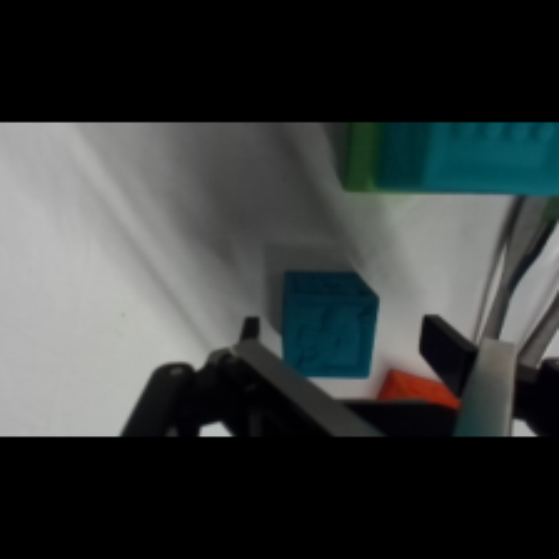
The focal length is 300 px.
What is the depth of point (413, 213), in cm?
21.4
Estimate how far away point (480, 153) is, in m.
0.107
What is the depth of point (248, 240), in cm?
21.8
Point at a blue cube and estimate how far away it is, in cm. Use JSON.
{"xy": [328, 318], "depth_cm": 18.3}
